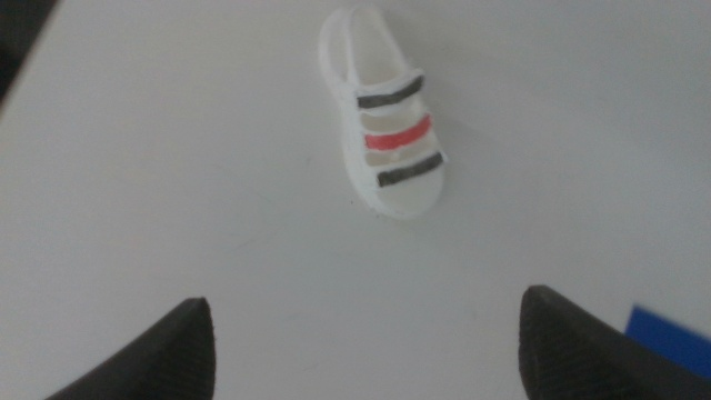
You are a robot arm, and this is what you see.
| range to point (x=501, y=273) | 0.326m |
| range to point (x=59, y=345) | 0.281m |
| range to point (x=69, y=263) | 0.284m |
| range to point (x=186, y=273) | 0.294m |
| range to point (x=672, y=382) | 0.074m |
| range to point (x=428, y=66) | 0.327m |
